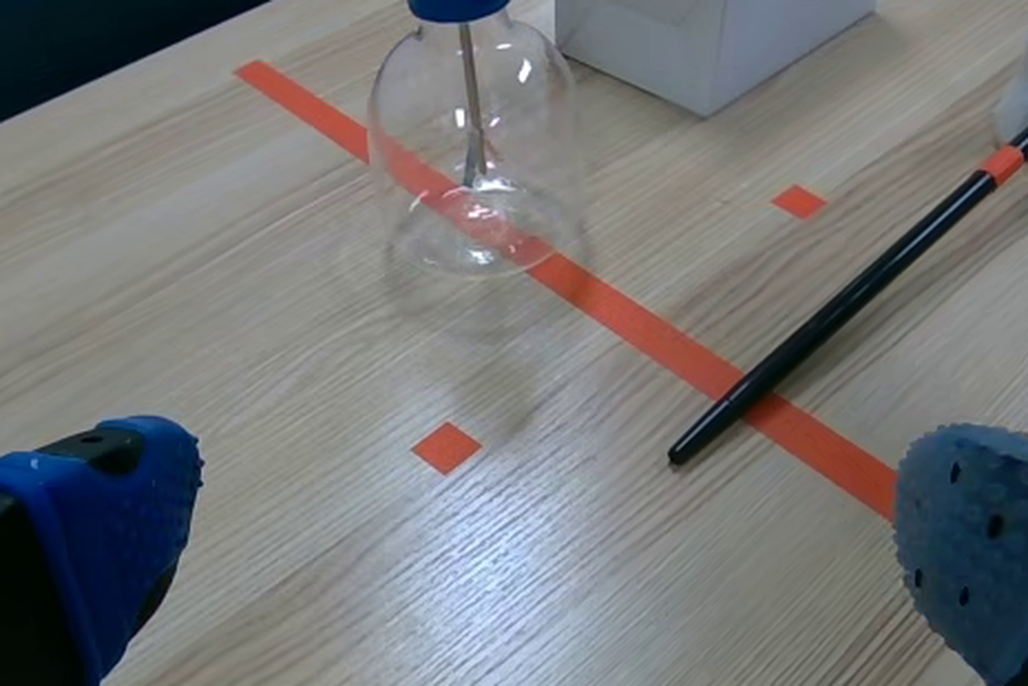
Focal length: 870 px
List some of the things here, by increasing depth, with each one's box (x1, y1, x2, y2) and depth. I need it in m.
1. orange tape: [237, 62, 895, 520]; 0.320 m
2. orange tape: [413, 423, 482, 474]; 0.337 m
3. orange tape: [979, 146, 1026, 186]; 0.368 m
4. orange tape: [772, 184, 827, 219]; 0.409 m

